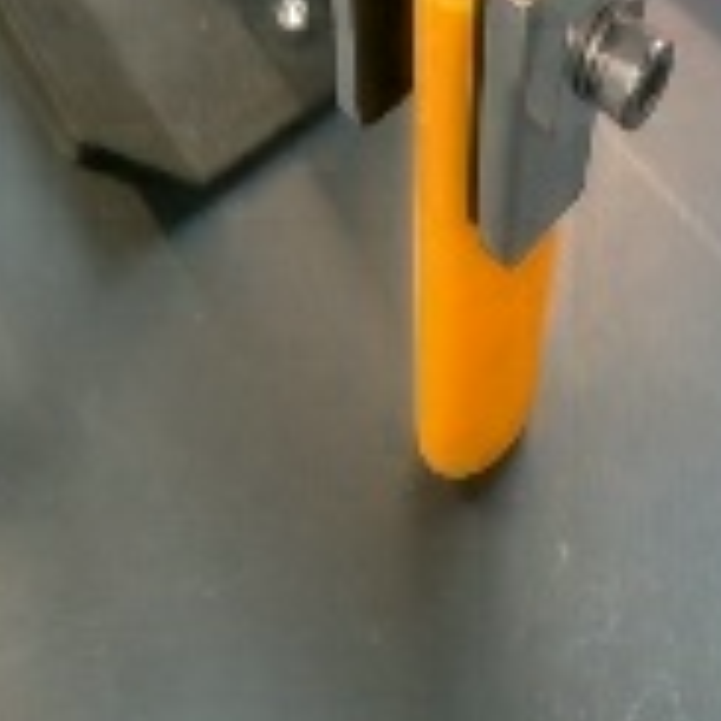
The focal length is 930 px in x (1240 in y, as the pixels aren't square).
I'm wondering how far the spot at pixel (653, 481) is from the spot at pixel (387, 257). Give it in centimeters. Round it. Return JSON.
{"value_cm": 8}

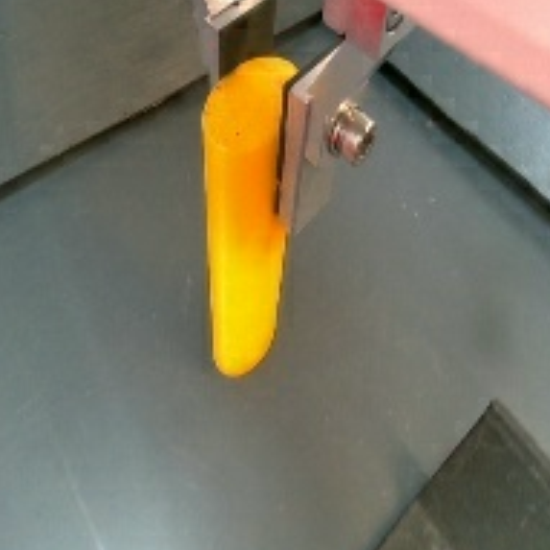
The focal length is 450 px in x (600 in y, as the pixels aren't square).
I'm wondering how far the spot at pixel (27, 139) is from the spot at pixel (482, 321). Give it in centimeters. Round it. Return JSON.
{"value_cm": 24}

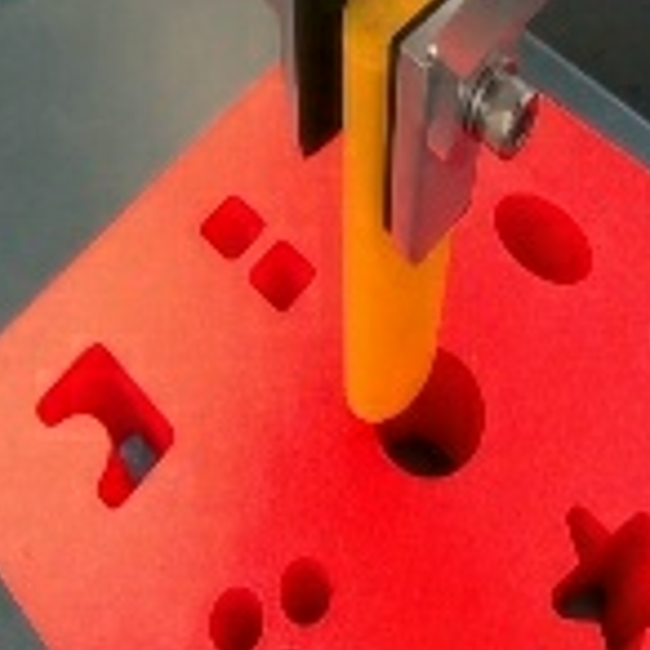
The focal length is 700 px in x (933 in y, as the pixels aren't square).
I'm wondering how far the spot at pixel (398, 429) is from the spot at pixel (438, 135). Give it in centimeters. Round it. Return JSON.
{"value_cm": 15}

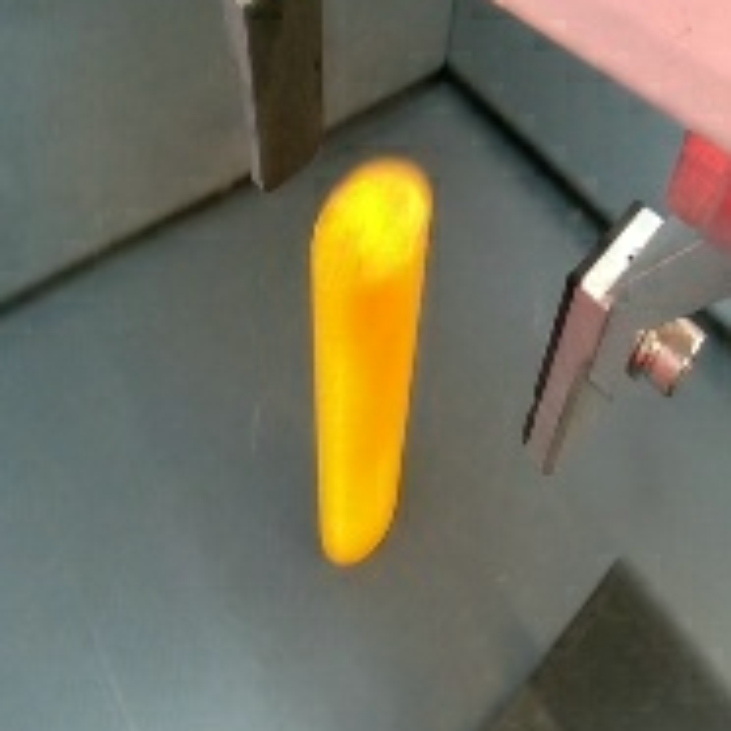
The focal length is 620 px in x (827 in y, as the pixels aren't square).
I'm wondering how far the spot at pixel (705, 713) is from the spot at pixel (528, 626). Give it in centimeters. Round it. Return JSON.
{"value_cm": 6}

